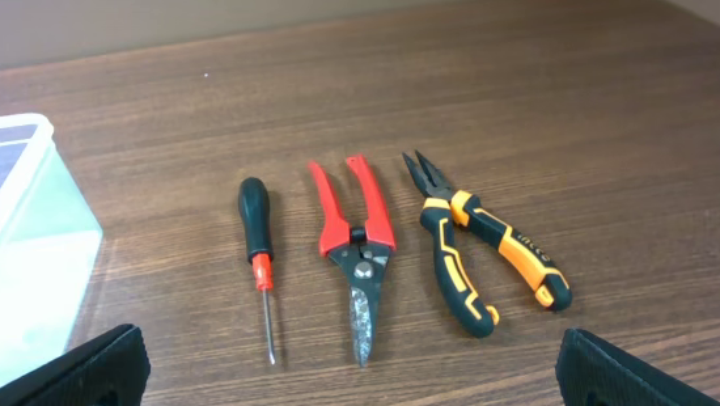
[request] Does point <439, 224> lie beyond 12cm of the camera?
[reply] Yes.
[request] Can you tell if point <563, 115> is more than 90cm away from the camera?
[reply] No.
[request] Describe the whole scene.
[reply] Three hand tools lie spread out on a brown wood-grain surface: a screwdriver, a red-handled cutting tool and a pair of pliers with black and yellow-orange handles. Part of a pale container is visible at the left edge. Two dark gripper tips show in the bottom corners.
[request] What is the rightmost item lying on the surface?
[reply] It is a pair of pliers with black and yellow-orange handles.
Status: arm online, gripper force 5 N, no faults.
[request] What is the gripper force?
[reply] 5 N
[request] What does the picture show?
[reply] It shows a screwdriver, a red-handled cutter and a pair of pliers on a wood-grain surface, with a pale container at the left and gripper tips at the bottom corners.
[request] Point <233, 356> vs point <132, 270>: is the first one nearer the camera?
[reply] Yes.
